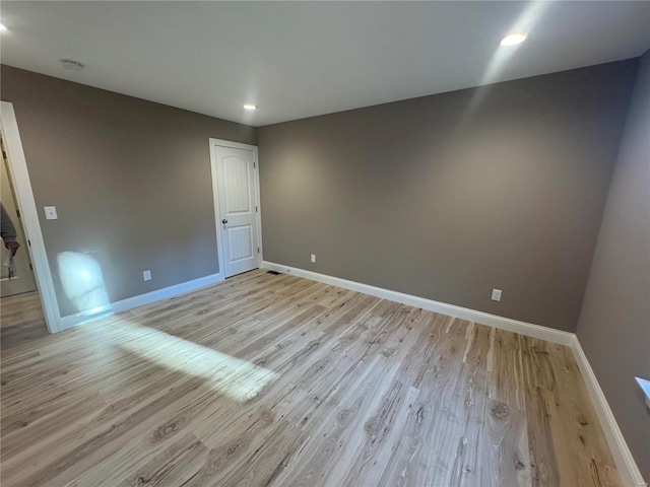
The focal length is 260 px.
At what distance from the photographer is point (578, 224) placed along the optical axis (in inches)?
87.6

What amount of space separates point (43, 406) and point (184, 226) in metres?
2.23

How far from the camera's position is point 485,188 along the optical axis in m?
2.57

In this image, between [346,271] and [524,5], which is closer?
[524,5]

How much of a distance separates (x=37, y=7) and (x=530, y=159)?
3.62 metres

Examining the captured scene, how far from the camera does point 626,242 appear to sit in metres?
1.68

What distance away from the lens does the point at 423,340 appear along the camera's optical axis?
2498 millimetres

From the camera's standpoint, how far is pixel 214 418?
5.39 feet

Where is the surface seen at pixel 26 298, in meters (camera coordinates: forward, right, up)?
(3.38, -3.90, -0.73)

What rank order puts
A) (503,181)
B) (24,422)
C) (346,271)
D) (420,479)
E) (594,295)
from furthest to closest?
(346,271) → (503,181) → (594,295) → (24,422) → (420,479)

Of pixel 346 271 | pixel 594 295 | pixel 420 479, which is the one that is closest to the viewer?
pixel 420 479

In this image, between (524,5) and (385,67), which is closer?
(524,5)

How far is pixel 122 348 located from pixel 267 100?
2.91 meters

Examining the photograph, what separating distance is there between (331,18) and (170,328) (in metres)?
2.99

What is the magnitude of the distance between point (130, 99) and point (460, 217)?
380cm

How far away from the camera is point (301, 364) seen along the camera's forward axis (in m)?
2.14

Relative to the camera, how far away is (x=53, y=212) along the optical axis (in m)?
2.48

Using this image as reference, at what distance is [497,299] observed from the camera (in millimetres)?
2676

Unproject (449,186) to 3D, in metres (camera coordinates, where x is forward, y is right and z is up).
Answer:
(2.77, 1.33, 0.62)

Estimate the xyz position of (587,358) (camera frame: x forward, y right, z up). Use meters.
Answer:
(2.02, 2.05, -0.90)

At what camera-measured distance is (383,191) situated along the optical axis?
322 centimetres

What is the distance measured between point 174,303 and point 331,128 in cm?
306

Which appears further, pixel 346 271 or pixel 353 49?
pixel 346 271
